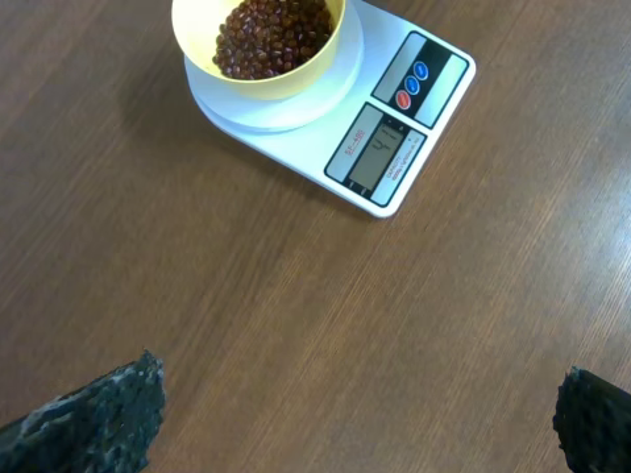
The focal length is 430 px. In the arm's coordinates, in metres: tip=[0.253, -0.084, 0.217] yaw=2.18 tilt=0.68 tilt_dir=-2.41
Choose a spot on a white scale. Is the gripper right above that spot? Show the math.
White scale: at (353, 132)
Where the gripper would land: (393, 350)
Error right in the picture ≈ -0.031 m
Error up in the picture ≈ 0.164 m
Picture right, in the arm's axes = (cos(yaw), sin(yaw)) = (cos(2.18), sin(2.18)) = (-0.572, 0.820)
Picture up, in the arm's axes = (-sin(yaw), cos(yaw)) = (-0.820, -0.572)
Move = error right × picture right + error up × picture up = -0.031 × (-0.572, 0.820) + 0.164 × (-0.820, -0.572) = (-0.117, -0.119) m
Target = tip + move = (0.253, -0.084) + (-0.117, -0.119) = (0.136, -0.203) m
Distance to move = √((-0.117)² + (-0.119)²) = 0.167 m
Lined up (within 0.02 m)? 0.167 ≥ 0.02, so no
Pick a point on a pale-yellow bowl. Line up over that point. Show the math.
Pale-yellow bowl: at (282, 86)
Where the gripper would land: (393, 350)
Error right in the picture ≈ -0.073 m
Error up in the picture ≈ 0.174 m
Picture right, in the arm's axes = (cos(yaw), sin(yaw)) = (cos(2.18), sin(2.18)) = (-0.572, 0.820)
Picture up, in the arm's axes = (-sin(yaw), cos(yaw)) = (-0.820, -0.572)
Move = error right × picture right + error up × picture up = -0.073 × (-0.572, 0.820) + 0.174 × (-0.820, -0.572) = (-0.101, -0.159) m
Target = tip + move = (0.253, -0.084) + (-0.101, -0.159) = (0.152, -0.243) m
Distance to move = √((-0.101)² + (-0.159)²) = 0.188 m
Lined up already (within 0.02 m)? 0.188 ≥ 0.02, so no
